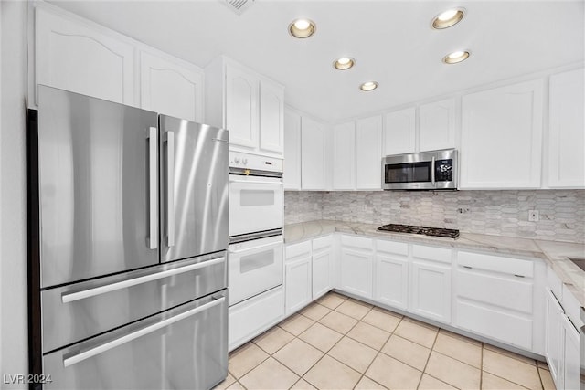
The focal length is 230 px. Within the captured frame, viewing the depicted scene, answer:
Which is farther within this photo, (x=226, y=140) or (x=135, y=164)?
(x=226, y=140)

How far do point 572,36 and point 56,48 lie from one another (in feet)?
10.5

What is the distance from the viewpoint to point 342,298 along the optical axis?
9.72 ft

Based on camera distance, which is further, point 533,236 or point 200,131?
point 533,236

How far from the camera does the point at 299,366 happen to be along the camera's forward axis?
1.80 metres

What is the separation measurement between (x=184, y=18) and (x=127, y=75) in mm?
540

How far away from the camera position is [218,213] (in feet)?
5.29

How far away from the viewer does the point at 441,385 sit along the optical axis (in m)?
1.60

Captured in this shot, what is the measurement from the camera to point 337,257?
297cm

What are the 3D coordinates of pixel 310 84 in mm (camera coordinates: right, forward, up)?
(176, 2256, 1091)

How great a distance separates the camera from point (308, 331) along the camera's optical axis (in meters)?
2.26

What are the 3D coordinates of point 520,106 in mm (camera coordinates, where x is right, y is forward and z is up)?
(2056, 2062, 799)

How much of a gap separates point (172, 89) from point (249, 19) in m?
0.79

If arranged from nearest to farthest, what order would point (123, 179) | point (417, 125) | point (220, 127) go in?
point (123, 179) → point (220, 127) → point (417, 125)

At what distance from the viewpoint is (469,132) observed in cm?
230

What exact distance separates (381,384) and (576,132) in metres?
2.48

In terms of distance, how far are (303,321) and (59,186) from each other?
229 centimetres

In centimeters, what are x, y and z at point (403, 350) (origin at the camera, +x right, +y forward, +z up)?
(96, 197, -134)

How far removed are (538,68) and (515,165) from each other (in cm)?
81

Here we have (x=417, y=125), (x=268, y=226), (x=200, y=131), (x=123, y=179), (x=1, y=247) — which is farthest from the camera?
(x=417, y=125)

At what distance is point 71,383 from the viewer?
3.48 ft

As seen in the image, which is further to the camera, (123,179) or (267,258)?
(267,258)

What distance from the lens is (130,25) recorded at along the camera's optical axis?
146cm
